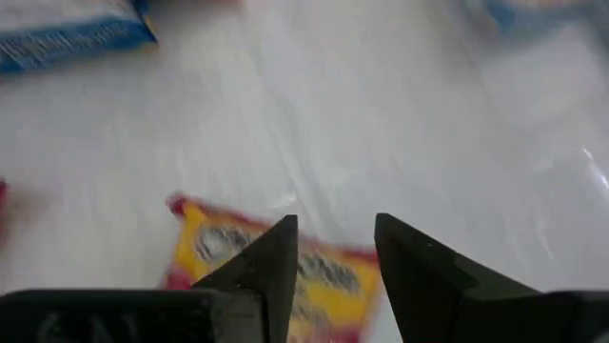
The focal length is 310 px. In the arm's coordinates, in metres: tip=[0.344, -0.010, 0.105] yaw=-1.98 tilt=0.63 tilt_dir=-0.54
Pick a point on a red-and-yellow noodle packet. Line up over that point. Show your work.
Red-and-yellow noodle packet: at (339, 272)
Spot straight below the gripper: (311, 238)
Gap right in the image ≈ 0.016 m
Gap up in the image ≈ -0.020 m
Image right, in the arm's axes = (cos(yaw), sin(yaw)) = (cos(-1.98), sin(-1.98)) = (-0.398, -0.917)
Image up, in the arm's axes = (-sin(yaw), cos(yaw)) = (0.917, -0.398)
Move = gap right × image right + gap up × image up = 0.016 × (-0.398, -0.917) + (-0.020) × (0.917, -0.398) = (-0.025, -0.007) m
New position = tip + move = (0.344, -0.010) + (-0.025, -0.007) = (0.319, -0.017) m
Length of the move = √((-0.025)² + (-0.007)²) = 0.026 m
Lined up before moving (within 0.02 m)? 0.026 ≥ 0.02, so no
